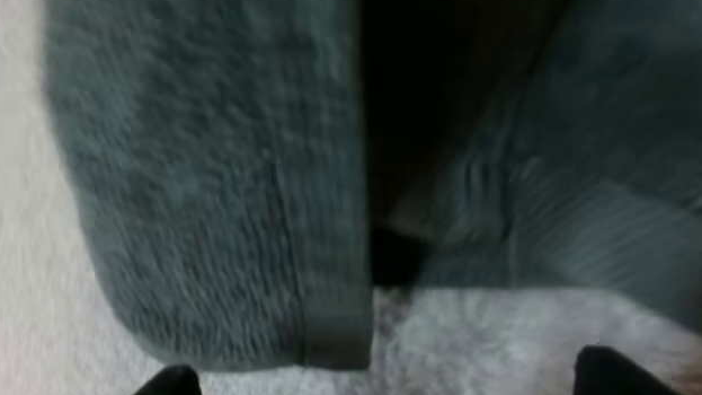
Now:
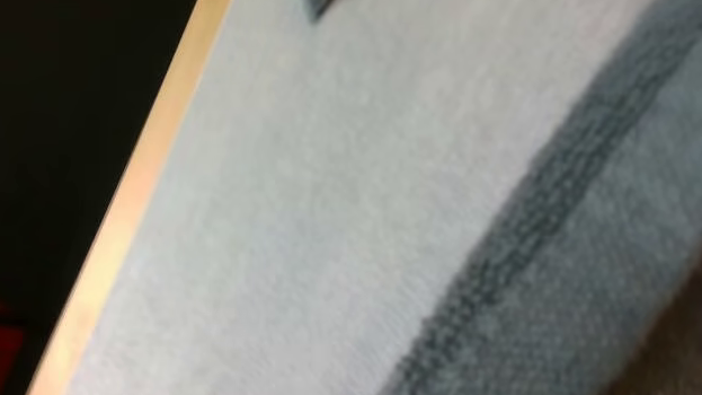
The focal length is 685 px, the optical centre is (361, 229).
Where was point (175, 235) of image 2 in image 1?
out of view
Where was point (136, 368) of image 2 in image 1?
out of view
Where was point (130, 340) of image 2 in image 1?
out of view
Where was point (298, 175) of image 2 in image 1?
out of view
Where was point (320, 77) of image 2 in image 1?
out of view
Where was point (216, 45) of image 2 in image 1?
out of view
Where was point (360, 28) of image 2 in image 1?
out of view
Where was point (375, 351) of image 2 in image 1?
out of view
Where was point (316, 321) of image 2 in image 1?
out of view
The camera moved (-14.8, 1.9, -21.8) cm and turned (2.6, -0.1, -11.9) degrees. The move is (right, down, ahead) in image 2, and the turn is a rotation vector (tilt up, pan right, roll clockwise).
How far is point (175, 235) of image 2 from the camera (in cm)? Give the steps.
Match in image 1: out of view, so can't triangulate
Estimated depth ≈ 59.9 cm
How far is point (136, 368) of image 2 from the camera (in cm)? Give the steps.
Match in image 1: out of view, so can't triangulate
Estimated depth ≈ 59.9 cm
